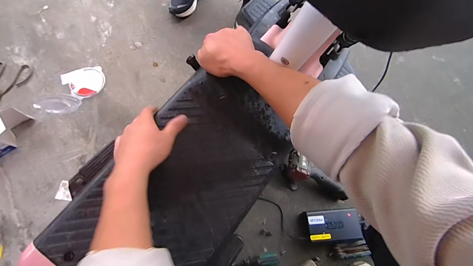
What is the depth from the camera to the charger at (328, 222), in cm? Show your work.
Edges: (305, 224), (359, 219)
Real span parallel to the image plane ~ 15.4 cm
Apparent span = sqrt((359 - 305)**2 + (224 - 219)**2) = 54 px
Focal length ~ 230 px
Depth = focal length * real span / apparent span = 230 * 15.4 / 54 = 65.6 cm
